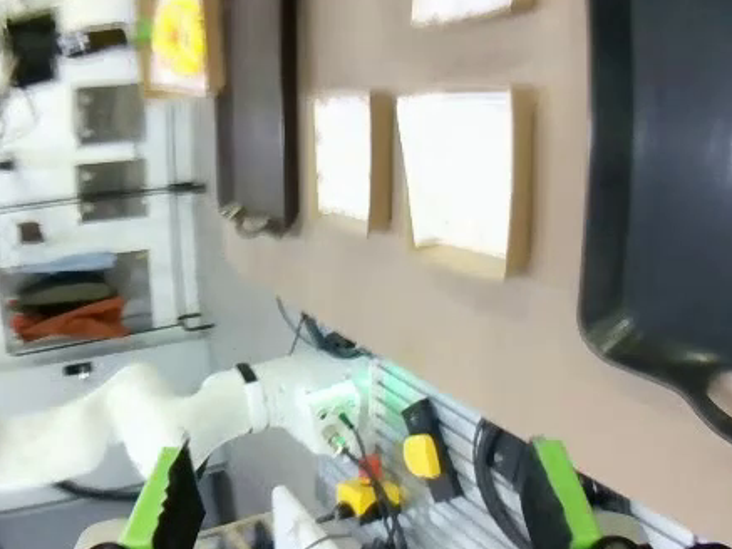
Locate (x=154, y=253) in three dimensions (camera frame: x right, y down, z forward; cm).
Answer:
(-150.2, -15.3, 415.3)

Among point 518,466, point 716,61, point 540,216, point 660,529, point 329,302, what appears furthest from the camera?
point 329,302

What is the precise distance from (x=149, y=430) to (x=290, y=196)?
39.5 centimetres

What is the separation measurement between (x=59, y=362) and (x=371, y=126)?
3.918 metres

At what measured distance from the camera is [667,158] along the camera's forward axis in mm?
336

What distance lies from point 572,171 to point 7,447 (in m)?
0.779

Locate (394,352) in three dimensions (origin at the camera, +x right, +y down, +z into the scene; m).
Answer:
(0.030, 0.083, 0.642)

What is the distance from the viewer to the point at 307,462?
3072 millimetres

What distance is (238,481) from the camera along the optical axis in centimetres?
431.4

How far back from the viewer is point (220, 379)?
954 millimetres

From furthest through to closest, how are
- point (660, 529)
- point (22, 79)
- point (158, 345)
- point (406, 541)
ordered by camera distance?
1. point (158, 345)
2. point (406, 541)
3. point (22, 79)
4. point (660, 529)

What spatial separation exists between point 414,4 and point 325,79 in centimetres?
21.8

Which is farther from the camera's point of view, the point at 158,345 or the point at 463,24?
the point at 158,345

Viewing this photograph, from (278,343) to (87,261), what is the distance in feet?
5.650

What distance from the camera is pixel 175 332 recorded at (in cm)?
420.8

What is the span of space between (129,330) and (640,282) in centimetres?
423.1

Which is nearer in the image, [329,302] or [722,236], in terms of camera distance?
[722,236]

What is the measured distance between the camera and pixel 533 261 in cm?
45.6

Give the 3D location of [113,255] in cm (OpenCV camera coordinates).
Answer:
(-176.7, -14.0, 400.2)

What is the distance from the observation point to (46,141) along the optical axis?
143.52 inches

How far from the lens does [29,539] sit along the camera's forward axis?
3.712 m

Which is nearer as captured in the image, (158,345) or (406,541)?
(406,541)

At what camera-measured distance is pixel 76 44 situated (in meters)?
0.582
